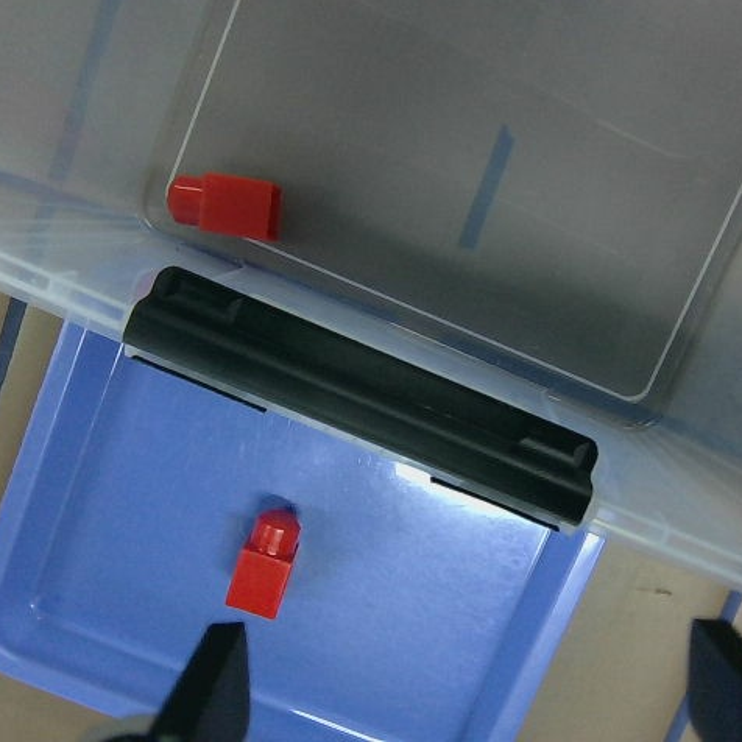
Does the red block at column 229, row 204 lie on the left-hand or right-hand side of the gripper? Easy: left.
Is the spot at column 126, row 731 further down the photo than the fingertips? Yes.
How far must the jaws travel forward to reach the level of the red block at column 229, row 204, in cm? Roughly 24.1 cm.
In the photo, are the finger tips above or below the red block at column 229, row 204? The finger tips appear below the red block at column 229, row 204 in the photo.
